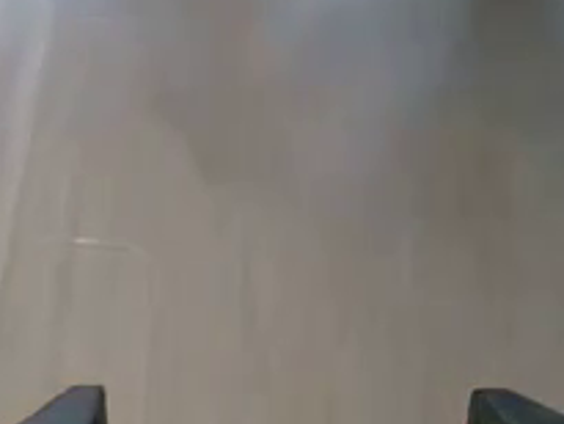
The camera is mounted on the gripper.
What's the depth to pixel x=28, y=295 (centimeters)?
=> 31.9 centimeters from the camera.
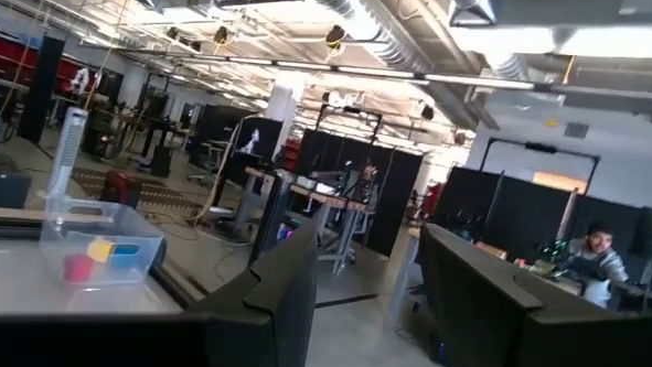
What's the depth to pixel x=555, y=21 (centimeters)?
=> 252.6 centimeters from the camera.
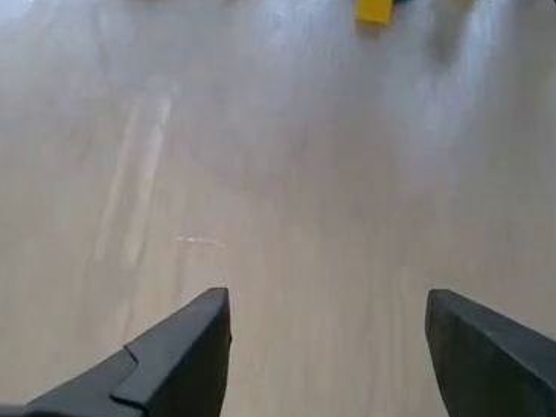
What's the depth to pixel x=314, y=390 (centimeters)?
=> 24.8 centimeters from the camera.
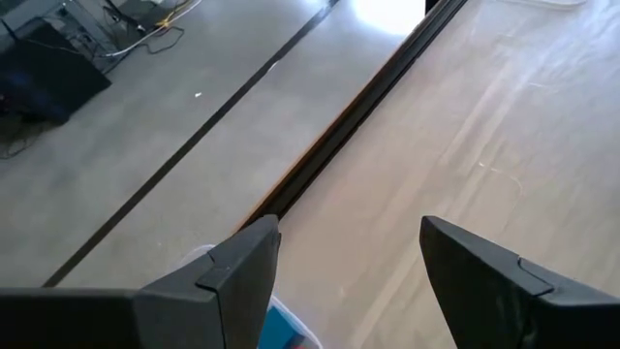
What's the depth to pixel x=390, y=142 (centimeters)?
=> 34.6 centimeters from the camera.
